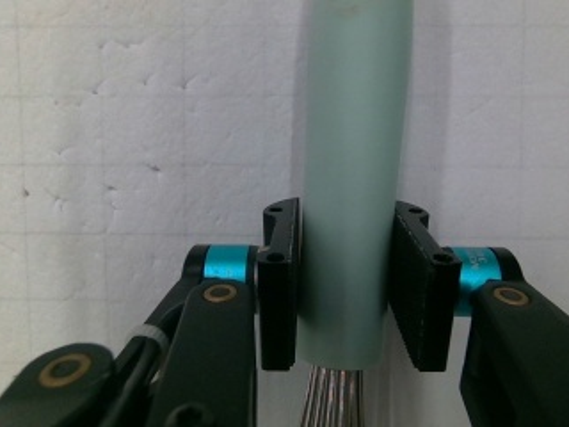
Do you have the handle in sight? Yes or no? Yes
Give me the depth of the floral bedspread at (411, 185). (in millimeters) Not in view
